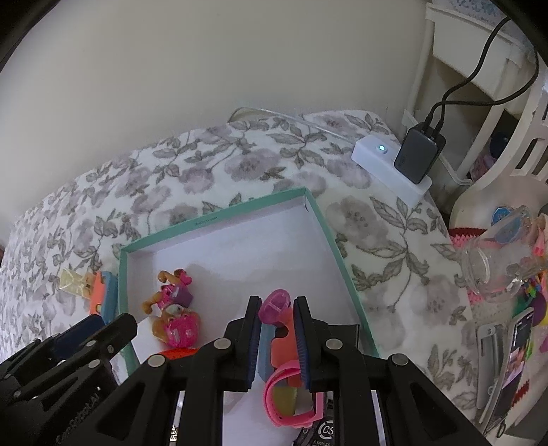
Operator: Tell me which of the surface at (308, 300) and the orange-and-blue toy at (282, 341) is more distant from the lens. Use a full sentence.
Robot: Comparing how far the surface at (308, 300) and the orange-and-blue toy at (282, 341) are from the camera, the farther is the surface at (308, 300).
Operator: I need to know which is nearer the camera, the surface at (413, 198) or the surface at (235, 381). Use a full sentence.
Robot: Of the surface at (413, 198) and the surface at (235, 381), the shallower in depth is the surface at (235, 381).
Operator: Depth of the surface at (434, 187) from the viewer? I need it in metres. Roughly is fine. Use a full sentence.
Robot: Measured from the camera, the surface at (434, 187) is 0.33 m away.
Operator: Give the depth of the surface at (187, 67) relative to the camera. I need it in metres. Roughly is fine. Use a full sentence.
Robot: The surface at (187, 67) lies at roughly 0.29 m from the camera.
Operator: Assess if the surface at (401, 329) is at a larger distance from the camera than the surface at (168, 259).
Robot: no
Operator: what is distance between the orange-and-blue toy at (282, 341) and the surface at (434, 187)
I need it in metres. Roughly is fine. Use a full sentence.
Robot: From the orange-and-blue toy at (282, 341) to the surface at (434, 187) it is 0.38 m.
